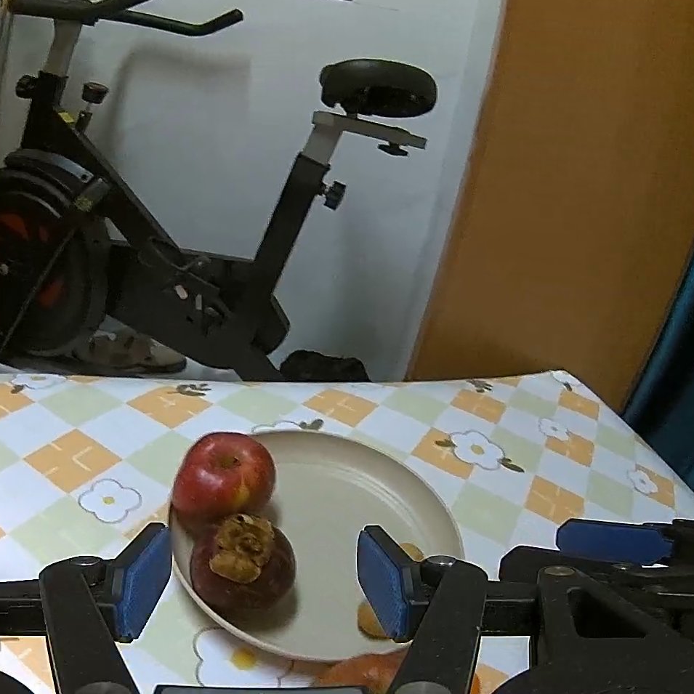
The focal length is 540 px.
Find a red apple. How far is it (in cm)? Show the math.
Pixel: (224, 477)
Edge pixels: (172, 497), (272, 458)
Span in the image = √((272 - 172)² + (497 - 458)²) = 107 px
Actual span ≈ 6.1 cm
Depth = focal length · actual span / span in the image = 540 · 6.1 / 107 = 30.8 cm
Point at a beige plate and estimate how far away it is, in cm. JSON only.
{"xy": [367, 497], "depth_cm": 36.3}
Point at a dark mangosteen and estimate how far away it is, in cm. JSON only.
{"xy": [243, 564], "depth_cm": 24.8}
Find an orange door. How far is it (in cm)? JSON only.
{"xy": [599, 156], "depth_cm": 45.4}
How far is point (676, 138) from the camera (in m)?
0.411
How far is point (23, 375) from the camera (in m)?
0.450
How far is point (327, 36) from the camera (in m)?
0.938
